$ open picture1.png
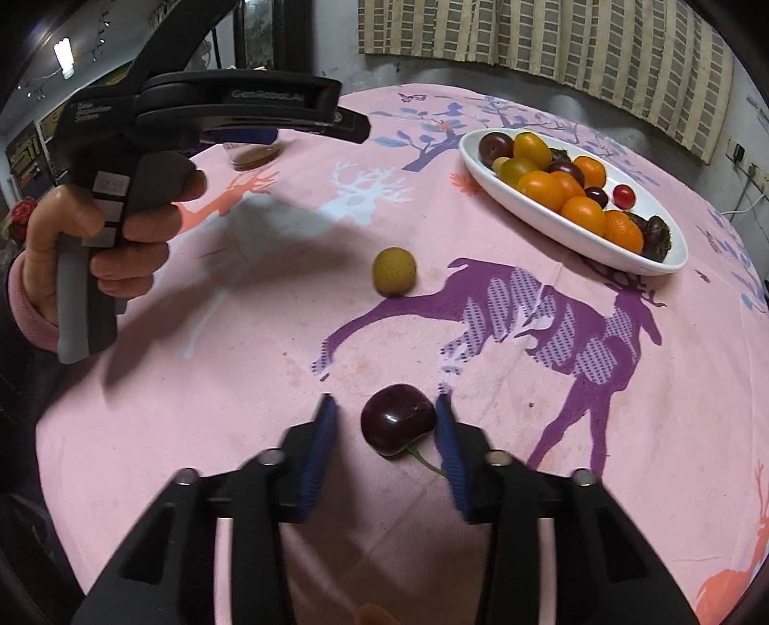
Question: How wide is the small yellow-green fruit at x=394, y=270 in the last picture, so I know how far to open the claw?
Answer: About 1.0 inches.

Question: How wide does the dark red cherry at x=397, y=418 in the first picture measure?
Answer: About 1.1 inches.

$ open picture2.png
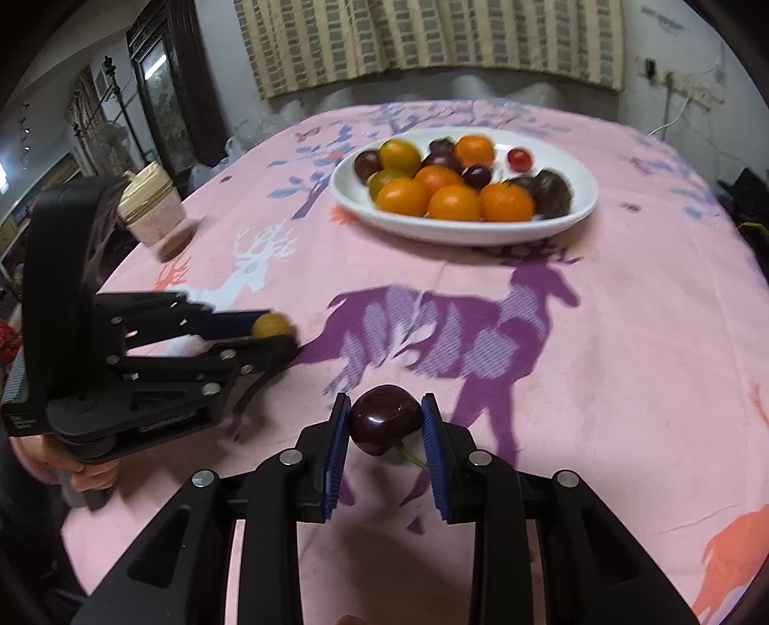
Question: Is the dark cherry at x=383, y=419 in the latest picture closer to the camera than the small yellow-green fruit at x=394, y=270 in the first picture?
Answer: Yes.

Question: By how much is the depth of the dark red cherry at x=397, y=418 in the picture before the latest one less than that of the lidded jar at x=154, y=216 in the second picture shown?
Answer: 6.1 inches.

